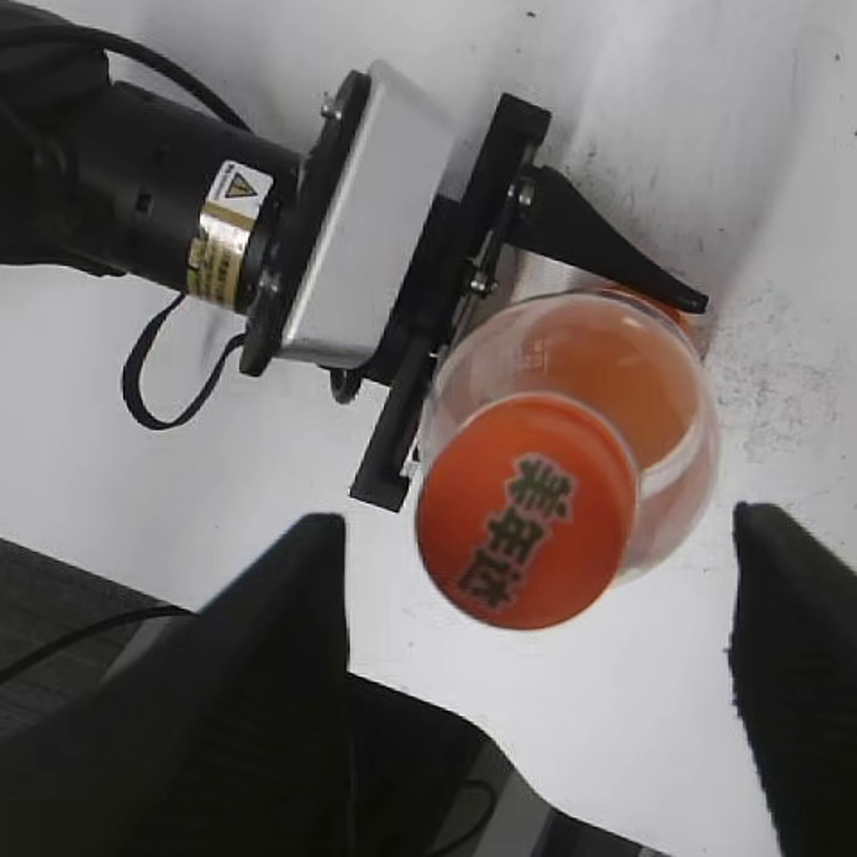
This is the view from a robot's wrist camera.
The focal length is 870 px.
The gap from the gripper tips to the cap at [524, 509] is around 1.3 centimeters.
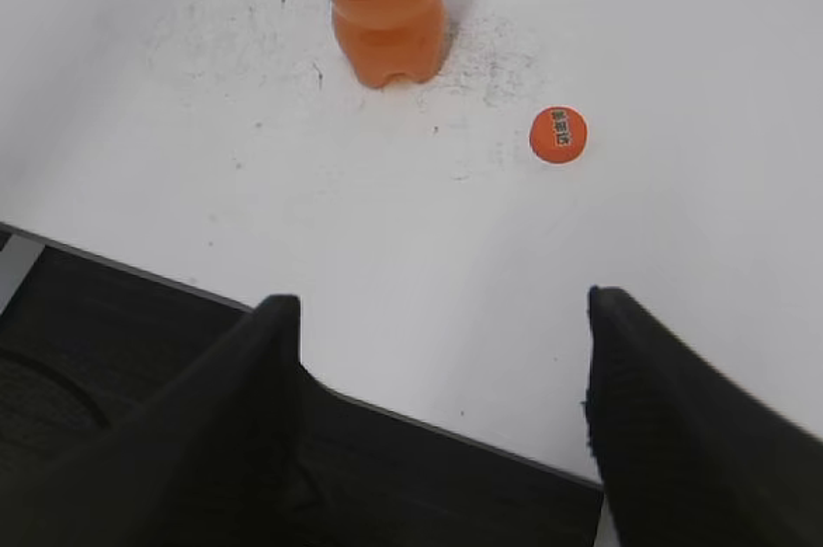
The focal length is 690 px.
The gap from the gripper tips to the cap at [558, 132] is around 24.3 centimeters.
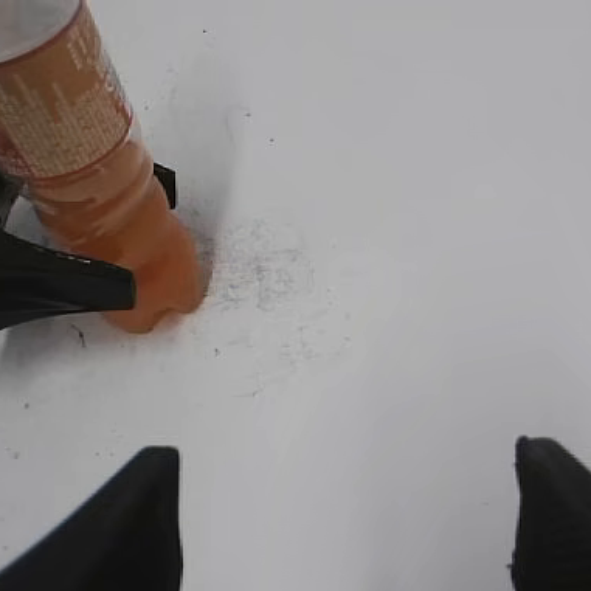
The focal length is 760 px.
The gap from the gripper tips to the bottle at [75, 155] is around 22.3 centimeters.
